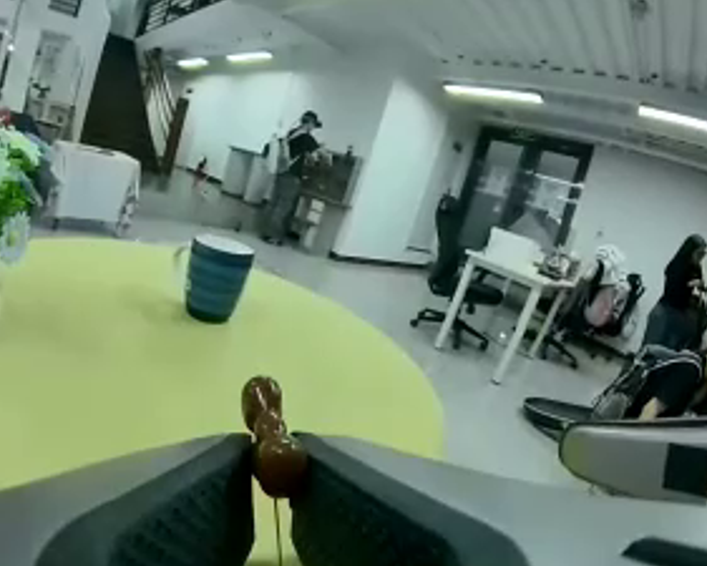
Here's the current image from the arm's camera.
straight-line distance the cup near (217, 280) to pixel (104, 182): 9.7 ft.
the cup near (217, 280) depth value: 1.4 ft.
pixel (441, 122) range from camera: 18.1 ft.
